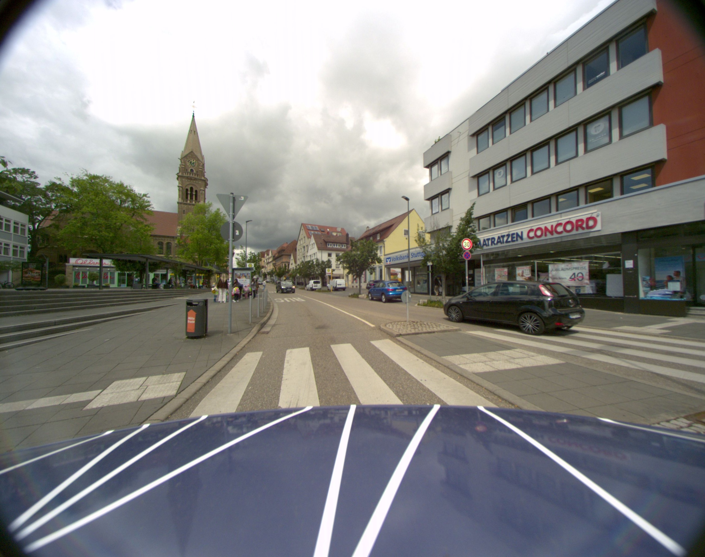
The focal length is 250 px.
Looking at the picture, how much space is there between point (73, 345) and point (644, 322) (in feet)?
57.7

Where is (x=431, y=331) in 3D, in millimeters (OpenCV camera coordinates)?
(2301, 1477, 7366)

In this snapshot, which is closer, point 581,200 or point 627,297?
point 627,297

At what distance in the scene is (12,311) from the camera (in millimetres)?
7735

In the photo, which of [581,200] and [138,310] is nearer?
[138,310]

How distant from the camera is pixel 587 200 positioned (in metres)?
14.0

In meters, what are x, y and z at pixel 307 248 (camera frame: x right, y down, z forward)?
(-12.69, -8.90, 67.95)

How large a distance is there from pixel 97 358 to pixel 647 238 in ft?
61.9

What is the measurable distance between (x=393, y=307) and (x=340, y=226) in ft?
189

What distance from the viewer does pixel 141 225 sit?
45.4m

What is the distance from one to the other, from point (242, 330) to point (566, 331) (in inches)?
347

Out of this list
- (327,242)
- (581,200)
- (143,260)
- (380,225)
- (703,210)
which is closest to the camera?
(703,210)

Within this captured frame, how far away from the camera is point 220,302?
15818mm

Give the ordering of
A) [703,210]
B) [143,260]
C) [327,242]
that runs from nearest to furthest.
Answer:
[703,210], [143,260], [327,242]

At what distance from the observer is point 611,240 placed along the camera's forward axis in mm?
11830

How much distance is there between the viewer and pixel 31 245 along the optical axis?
1489 inches

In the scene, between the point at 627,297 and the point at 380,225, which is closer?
the point at 627,297

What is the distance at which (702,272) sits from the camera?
34.3 ft

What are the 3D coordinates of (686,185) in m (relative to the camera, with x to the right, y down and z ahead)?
(11.94, -3.44, 8.90)

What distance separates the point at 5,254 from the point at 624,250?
2488 inches

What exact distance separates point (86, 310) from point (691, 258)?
2413 centimetres

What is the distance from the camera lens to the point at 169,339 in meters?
6.81

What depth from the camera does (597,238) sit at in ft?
36.6
